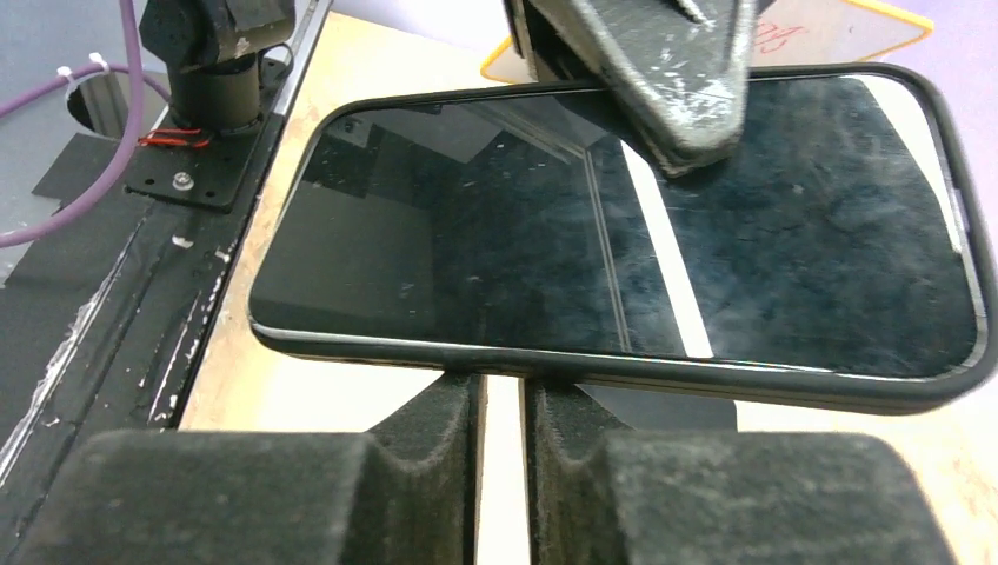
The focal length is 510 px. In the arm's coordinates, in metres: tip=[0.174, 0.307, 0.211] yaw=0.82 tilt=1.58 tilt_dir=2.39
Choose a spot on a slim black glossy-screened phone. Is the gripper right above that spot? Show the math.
Slim black glossy-screened phone: pixel (493, 247)
Spot straight below the gripper: (503, 342)
Offset right in the image ≈ -0.016 m
Offset up in the image ≈ -0.008 m (measured parallel to the ground, though from here the point appears above the landing spot)
Image right, in the arm's axes = (cos(yaw), sin(yaw)) = (cos(0.82), sin(0.82)) = (0.682, 0.731)
Image up, in the arm's axes = (-sin(yaw), cos(yaw)) = (-0.731, 0.682)
Move = offset right × image right + offset up × image up = -0.016 × (0.682, 0.731) + (-0.008) × (-0.731, 0.682) = (-0.005, -0.017) m
Goal = tip + move = (0.174, 0.307) + (-0.005, -0.017) = (0.169, 0.290) m
Distance to move = √((-0.005)² + (-0.017)²) = 0.018 m
Lined up (within 0.02 m)? 0.018 < 0.02, so yes
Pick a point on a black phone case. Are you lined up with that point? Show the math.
Black phone case: pixel (739, 381)
Spot straight below the gripper: (503, 342)
Offset right in the image ≈ 0.024 m
Offset up in the image ≈ -0.040 m
Image right, in the arm's axes = (cos(yaw), sin(yaw)) = (cos(0.82), sin(0.82)) = (0.682, 0.731)
Image up, in the arm's axes = (-sin(yaw), cos(yaw)) = (-0.731, 0.682)
Move = offset right × image right + offset up × image up = 0.024 × (0.682, 0.731) + (-0.040) × (-0.731, 0.682) = (0.046, -0.010) m
Goal = tip + move = (0.174, 0.307) + (0.046, -0.010) = (0.220, 0.297) m
Distance to move = √(0.046² + (-0.010)²) = 0.047 m
Lined up (within 0.02 m)? 0.047 ≥ 0.02, so no
